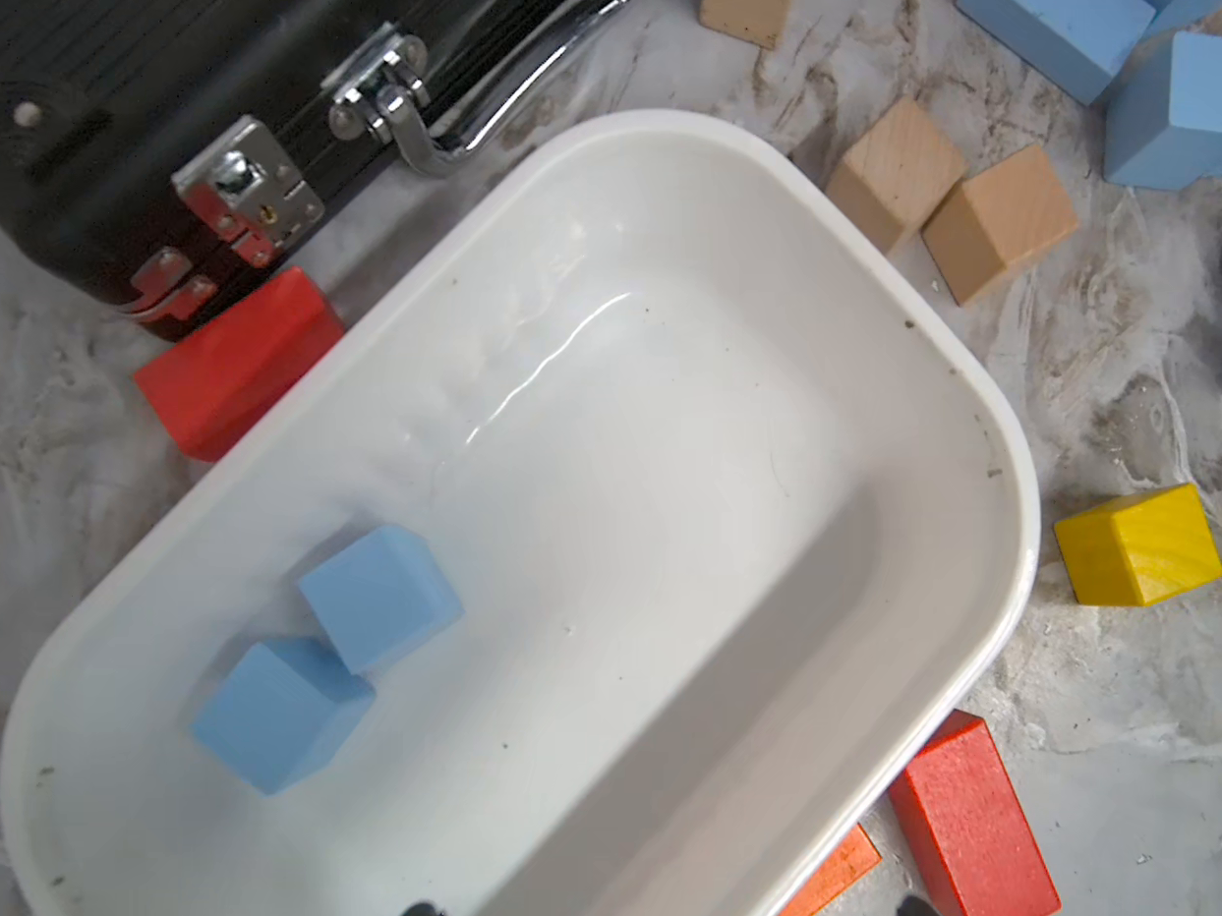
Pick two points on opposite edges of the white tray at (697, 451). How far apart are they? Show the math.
Real size ≈ 16.5 cm
Edge pixels: (272, 411), (777, 907)
Size in pixels = √((777 - 272)² + (907 - 411)²) = 708 px
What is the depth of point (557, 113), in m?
0.23
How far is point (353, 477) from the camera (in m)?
0.19
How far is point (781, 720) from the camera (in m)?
0.22
